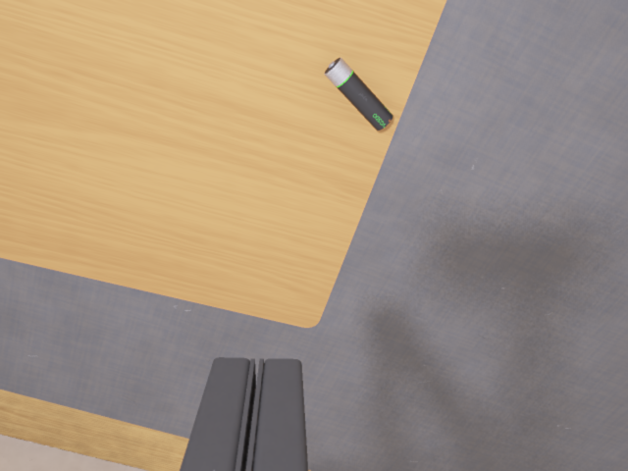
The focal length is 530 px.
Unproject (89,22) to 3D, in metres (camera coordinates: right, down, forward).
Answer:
(-0.134, -0.127, 0.315)

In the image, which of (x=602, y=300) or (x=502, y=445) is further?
(x=502, y=445)

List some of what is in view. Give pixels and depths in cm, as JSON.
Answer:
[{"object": "battery", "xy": [358, 93], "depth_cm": 32.3}]

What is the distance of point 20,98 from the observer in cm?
34.0

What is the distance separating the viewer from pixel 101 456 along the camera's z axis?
6.220ft

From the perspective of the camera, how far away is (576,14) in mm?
312

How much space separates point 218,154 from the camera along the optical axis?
0.36 metres

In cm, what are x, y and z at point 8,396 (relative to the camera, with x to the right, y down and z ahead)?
(-100.5, 53.0, 173.5)

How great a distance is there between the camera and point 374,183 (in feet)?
1.22

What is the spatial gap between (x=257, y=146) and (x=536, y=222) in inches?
8.22

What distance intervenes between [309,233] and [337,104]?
0.324 ft

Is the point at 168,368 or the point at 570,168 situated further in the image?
the point at 168,368

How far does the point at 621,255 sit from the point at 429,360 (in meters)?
0.17

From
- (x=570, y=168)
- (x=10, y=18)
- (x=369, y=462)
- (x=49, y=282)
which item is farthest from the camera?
(x=369, y=462)

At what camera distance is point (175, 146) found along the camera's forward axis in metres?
0.36

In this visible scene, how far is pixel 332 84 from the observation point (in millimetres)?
334

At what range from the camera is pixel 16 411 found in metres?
1.77

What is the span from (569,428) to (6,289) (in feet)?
1.70
